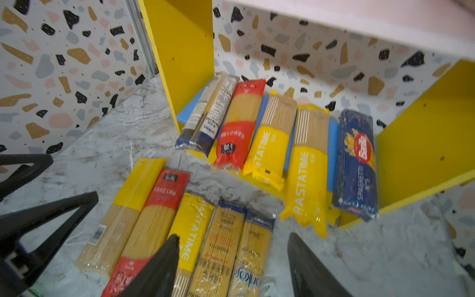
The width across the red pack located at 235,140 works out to 7 cm.
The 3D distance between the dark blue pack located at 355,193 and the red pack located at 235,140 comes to 24 cm.
